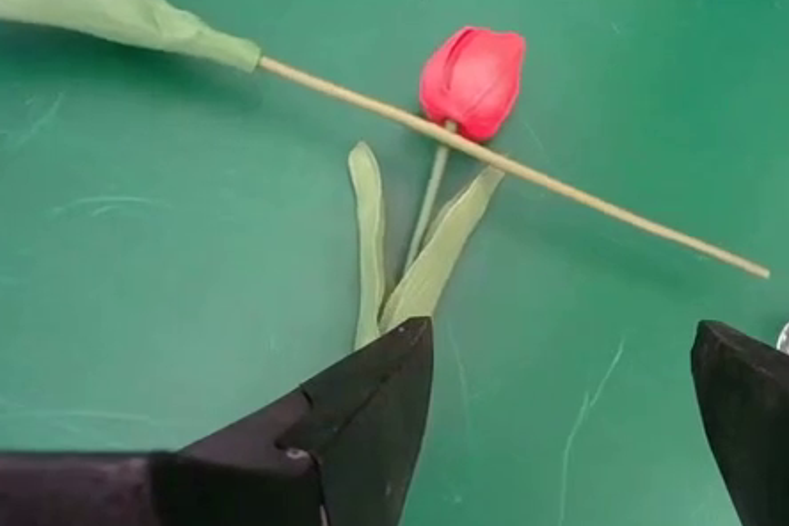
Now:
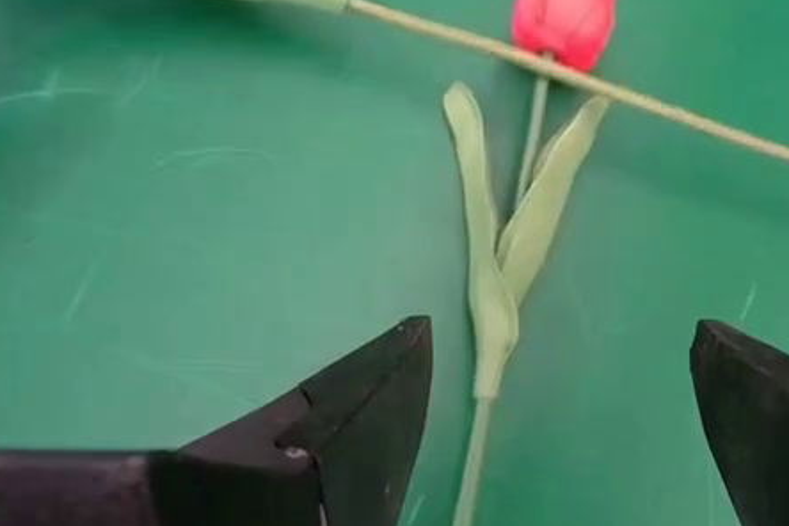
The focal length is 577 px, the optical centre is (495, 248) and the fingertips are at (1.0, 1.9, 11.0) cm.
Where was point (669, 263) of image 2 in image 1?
[547, 325]
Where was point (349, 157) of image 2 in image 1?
[246, 211]
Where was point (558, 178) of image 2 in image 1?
[450, 243]
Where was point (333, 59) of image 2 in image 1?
[234, 108]
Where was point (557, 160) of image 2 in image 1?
[450, 225]
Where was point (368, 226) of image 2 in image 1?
[261, 282]
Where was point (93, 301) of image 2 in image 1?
out of view
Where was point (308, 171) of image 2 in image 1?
[204, 224]
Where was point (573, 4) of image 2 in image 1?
[477, 78]
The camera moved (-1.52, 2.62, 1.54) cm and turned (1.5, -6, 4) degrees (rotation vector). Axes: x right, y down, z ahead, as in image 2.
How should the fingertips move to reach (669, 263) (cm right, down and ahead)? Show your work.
Match in image 1: (547, 325)
Lens distortion: small
Without the rotation = (547, 325) rotated by (-1.5, 6, -4) degrees = (615, 336)
Disparity in y = 336 − 263 = 73 px
Pixels from centre = 336 − 248 = 88 px
Depth = (focal length × move down − pixels from centre × move ahead) / disparity = (577 × 2.62 − 88 × 1.54) / 73 = (1511.74 − 135.52) / 73 = 1376.22 / 73 = 18.9 cm
Right of the camera = (x − centre x) × depth / focal length = (669 − 495) × 18.9 / 577 = 5.7 cm
Down from the camera = (y − centre y) × depth / focal length = (263 − 248) × 18.9 / 577 = 0.5 cm
From the fingertips = (right, down, depth) − fingertips = (5.7, 0.5, 18.9) − (1.0, 1.9, 11.0) = (4.7, -1.4, 7.9) cm
If I closed now, would that point be between the fingertips? no
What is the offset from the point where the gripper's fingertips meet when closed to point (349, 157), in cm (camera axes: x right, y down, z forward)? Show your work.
Match in image 1: (246, 211)
Lens distortion: small
Without the rotation = (246, 211) rotated by (-1.5, 6, -4) degrees = (314, 242)
Disparity in y = 242 − 157 = 85 px
Pixels from centre = 242 − 248 = -6 px
Depth = (focal length × move down − pixels from centre × move ahead) / disparity = (577 × 2.62 − (-6) × 1.54) / 85 = (1511.74 − (-9.24)) / 85 = 1520.98 / 85 = 17.9 cm
Right of the camera = (x − centre x) × depth / focal length = (349 − 495) × 17.9 / 577 = -4.5 cm
Down from the camera = (y − centre y) × depth / focal length = (157 − 248) × 17.9 / 577 = -2.8 cm
From the fingertips = (right, down, depth) − fingertips = (-4.5, -2.8, 17.9) − (1.0, 1.9, 11.0) = (-5.5, -4.7, 6.9) cm
If I closed now, would that point be between the fingertips? no
